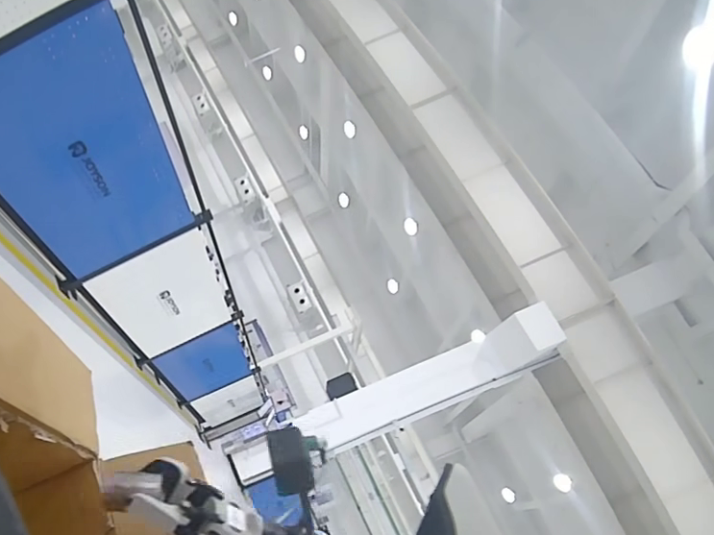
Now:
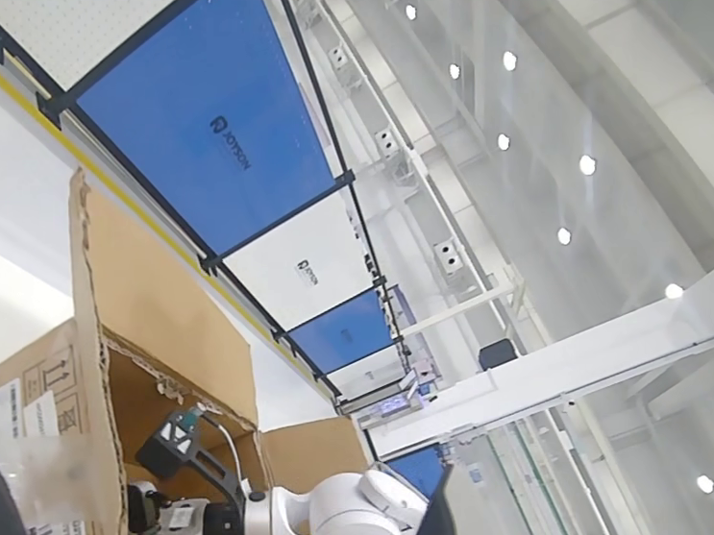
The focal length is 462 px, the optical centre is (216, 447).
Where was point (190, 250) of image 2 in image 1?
[48, 271]
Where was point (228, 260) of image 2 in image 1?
[88, 285]
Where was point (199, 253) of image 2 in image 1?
[57, 274]
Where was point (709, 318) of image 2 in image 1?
[504, 358]
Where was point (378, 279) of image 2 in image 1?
[236, 314]
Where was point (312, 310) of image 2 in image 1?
[175, 339]
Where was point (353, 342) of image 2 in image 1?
[214, 371]
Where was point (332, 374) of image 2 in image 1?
[195, 401]
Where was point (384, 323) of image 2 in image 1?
[243, 354]
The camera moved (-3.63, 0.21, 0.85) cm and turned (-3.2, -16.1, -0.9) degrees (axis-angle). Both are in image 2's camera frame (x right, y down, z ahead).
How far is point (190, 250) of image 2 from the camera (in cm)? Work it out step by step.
Match in image 1: (48, 271)
Lens distortion: small
Corrected for the turn = (48, 271) rotated by (3.2, 16.1, 0.9) degrees = (185, 250)
Parallax in x = 185 − 190 = -5 px, too small to triangulate
Depth ≈ 308.3 cm
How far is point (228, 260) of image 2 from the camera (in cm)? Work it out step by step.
Match in image 1: (88, 285)
Lens distortion: small
Corrected for the turn = (88, 285) rotated by (3.2, 16.1, 0.9) degrees = (222, 261)
Parallax in x = 222 − 228 = -6 px, too small to triangulate
Depth ≈ 322.6 cm
